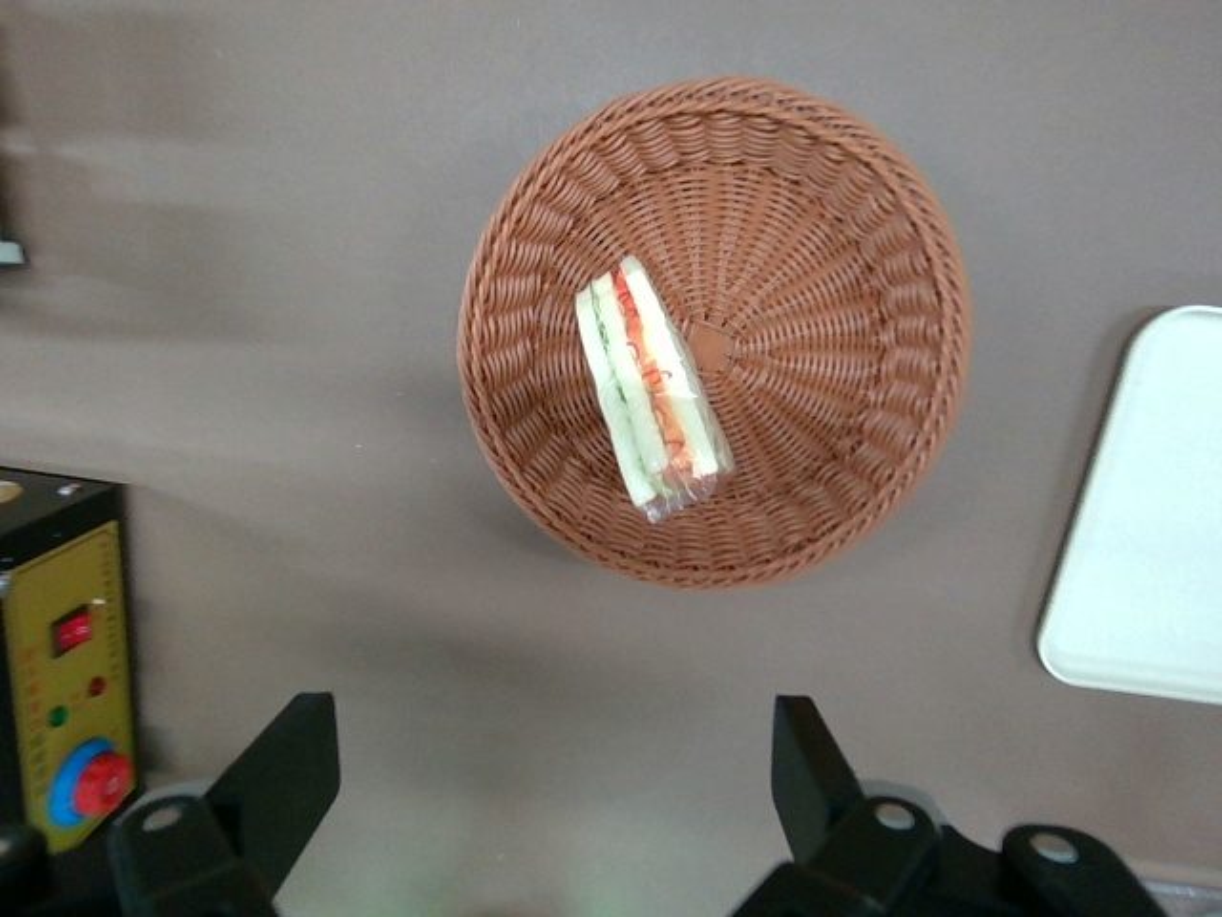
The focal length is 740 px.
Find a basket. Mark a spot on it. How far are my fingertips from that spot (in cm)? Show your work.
Where the fingertips would meet: at (561, 705), depth ≈ 16.3 cm
Basket: at (795, 247), depth ≈ 44.7 cm
Forward = object depth - fingertip depth = 44.7 - 16.3 = 28.4 cm
Right of the fingertips ≈ 12.0 cm
Down from the fingertips ≈ -18.6 cm
Total distance = sqrt(forward^2 + right^2 + down^2) = sqrt(28.4^2 + 12.0^2 + (-18.6)^2) = 36.0 cm
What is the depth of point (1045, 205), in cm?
44.7
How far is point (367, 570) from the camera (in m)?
0.54
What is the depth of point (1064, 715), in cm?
54.1
